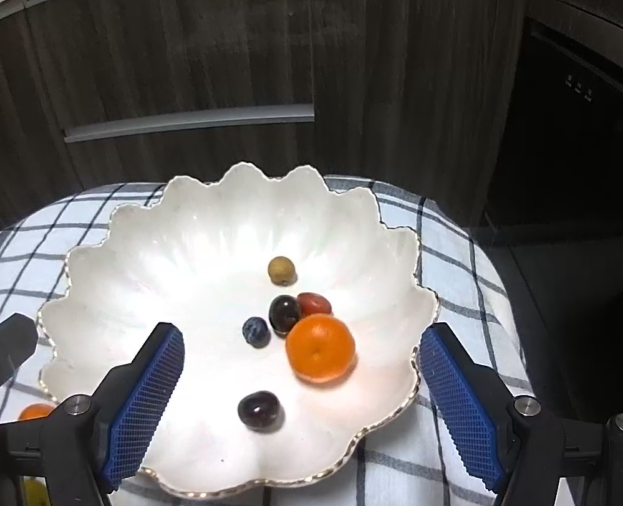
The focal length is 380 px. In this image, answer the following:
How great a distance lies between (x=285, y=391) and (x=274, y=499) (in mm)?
79

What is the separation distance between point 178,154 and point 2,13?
54.6 cm

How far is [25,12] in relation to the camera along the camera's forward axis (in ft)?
1.657

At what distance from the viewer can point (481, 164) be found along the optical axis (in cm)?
80.6

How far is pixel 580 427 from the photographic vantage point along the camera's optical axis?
6.9 cm

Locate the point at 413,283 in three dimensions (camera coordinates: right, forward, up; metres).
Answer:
(0.069, 0.257, -0.022)

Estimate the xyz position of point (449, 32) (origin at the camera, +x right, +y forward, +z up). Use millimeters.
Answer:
(261, 596, 404)

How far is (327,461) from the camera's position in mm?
173

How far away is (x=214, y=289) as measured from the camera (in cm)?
33.1

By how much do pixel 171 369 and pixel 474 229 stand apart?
3.071 feet

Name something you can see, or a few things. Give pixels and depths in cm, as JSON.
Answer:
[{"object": "bowl", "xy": [320, 348], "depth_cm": 25.0}]

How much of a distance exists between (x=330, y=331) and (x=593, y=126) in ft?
1.563

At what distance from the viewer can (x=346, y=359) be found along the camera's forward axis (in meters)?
0.251

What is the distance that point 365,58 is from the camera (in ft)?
2.110

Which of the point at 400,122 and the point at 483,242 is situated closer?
the point at 400,122

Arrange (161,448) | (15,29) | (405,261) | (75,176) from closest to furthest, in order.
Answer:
(161,448) < (405,261) < (15,29) < (75,176)

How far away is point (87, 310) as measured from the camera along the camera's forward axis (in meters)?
0.273

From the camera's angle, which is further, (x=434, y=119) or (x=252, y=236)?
(x=434, y=119)
